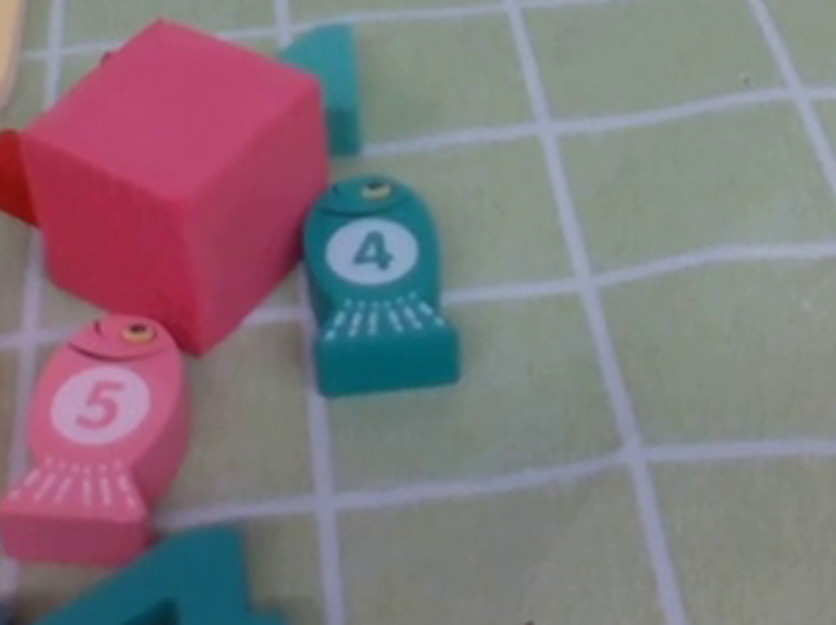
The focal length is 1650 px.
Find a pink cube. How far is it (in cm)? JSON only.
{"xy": [174, 171], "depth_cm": 28.4}
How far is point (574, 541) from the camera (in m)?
0.272
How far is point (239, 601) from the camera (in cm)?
25.2
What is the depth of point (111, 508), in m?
0.262
